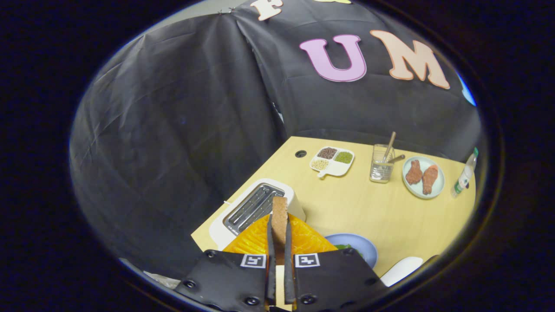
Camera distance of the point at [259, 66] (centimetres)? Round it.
roughly 67 centimetres

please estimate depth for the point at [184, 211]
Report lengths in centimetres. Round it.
roughly 57 centimetres

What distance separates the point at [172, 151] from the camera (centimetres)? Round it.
roughly 50 centimetres

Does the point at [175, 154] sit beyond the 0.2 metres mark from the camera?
yes

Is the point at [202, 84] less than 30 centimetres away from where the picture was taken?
no

